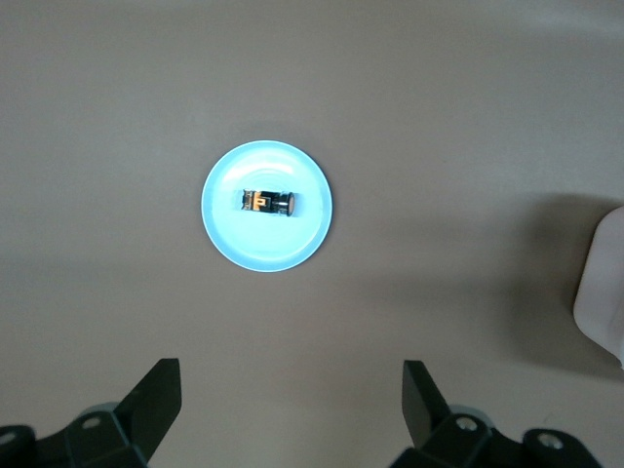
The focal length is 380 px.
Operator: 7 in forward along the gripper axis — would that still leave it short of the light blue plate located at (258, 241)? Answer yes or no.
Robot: yes
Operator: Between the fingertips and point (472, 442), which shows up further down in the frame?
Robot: point (472, 442)
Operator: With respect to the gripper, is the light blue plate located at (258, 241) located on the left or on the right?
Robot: left
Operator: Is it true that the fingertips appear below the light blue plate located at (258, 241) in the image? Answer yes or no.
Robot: yes
